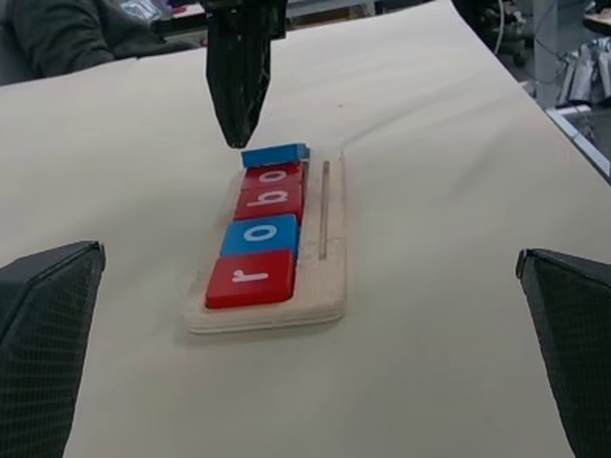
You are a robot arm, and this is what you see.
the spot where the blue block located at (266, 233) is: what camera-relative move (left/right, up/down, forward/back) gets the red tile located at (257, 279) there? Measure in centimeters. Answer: Right: 0.3 cm, up: 1.6 cm, forward: 2.8 cm.
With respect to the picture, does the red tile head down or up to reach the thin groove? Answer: Up.
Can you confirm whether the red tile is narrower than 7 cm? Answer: Yes.
